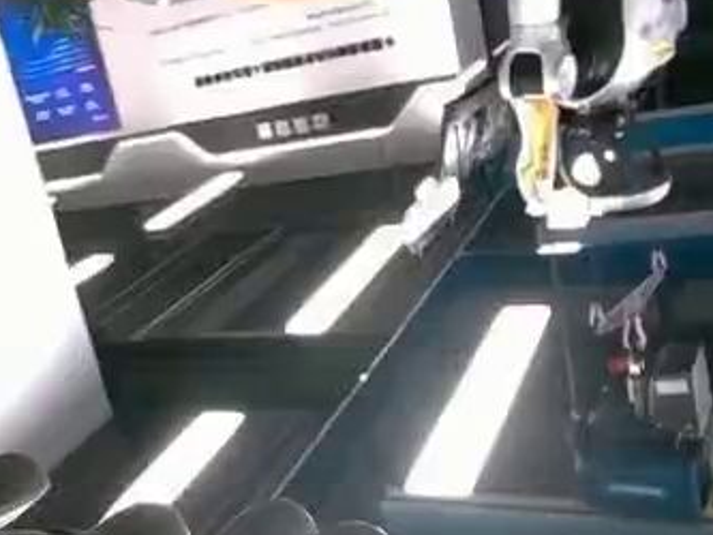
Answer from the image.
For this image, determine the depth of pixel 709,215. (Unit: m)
Estimated at 3.73 metres.
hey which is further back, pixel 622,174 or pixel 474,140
My answer is pixel 474,140.
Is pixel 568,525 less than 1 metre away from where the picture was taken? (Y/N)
N.
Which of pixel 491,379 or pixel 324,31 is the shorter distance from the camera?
Pixel 491,379 is closer.
